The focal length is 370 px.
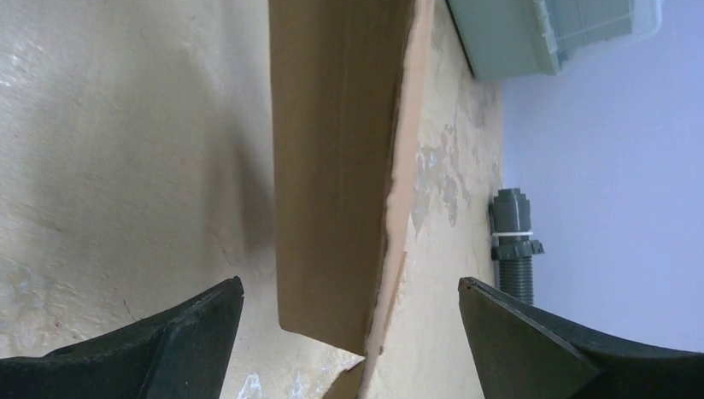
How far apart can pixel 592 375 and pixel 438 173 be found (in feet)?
1.25

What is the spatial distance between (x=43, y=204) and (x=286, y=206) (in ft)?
0.34

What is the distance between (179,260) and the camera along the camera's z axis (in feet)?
0.65

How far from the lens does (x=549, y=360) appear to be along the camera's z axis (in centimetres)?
7.6

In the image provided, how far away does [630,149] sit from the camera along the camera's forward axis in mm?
539

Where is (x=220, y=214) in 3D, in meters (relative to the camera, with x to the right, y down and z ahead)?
(-0.077, 0.009, 0.218)

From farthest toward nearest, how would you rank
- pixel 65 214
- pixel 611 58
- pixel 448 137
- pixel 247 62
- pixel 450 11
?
pixel 611 58 → pixel 450 11 → pixel 448 137 → pixel 247 62 → pixel 65 214

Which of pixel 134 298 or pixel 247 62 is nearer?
pixel 134 298

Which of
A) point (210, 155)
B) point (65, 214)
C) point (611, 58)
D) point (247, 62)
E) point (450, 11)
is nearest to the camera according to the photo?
point (65, 214)

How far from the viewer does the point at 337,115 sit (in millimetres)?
123

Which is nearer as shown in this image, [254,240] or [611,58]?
[254,240]

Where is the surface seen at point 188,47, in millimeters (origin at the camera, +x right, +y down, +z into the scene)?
(-93, -86, 211)

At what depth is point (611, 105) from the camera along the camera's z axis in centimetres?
56.5

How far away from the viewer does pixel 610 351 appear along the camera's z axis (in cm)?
6.2

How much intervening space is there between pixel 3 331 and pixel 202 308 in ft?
0.34

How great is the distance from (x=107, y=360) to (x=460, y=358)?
1.463 feet

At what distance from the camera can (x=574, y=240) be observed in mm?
559

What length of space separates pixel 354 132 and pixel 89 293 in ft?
0.46

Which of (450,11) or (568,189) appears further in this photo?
(568,189)

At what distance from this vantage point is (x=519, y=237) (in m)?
0.51

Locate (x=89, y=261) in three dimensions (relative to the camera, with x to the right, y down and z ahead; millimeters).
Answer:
(-118, 28, 166)

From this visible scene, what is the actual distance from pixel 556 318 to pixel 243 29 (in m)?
0.24

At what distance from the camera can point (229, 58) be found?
0.756 feet
